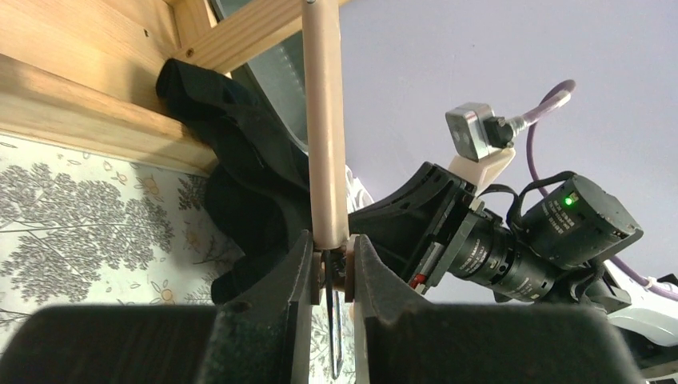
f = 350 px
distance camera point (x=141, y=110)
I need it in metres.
0.240 m
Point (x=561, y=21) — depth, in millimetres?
714 mm
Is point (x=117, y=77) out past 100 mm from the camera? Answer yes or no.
Yes
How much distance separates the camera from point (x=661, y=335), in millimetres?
393 mm
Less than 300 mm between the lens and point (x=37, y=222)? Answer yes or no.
Yes
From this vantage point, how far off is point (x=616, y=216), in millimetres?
249 mm
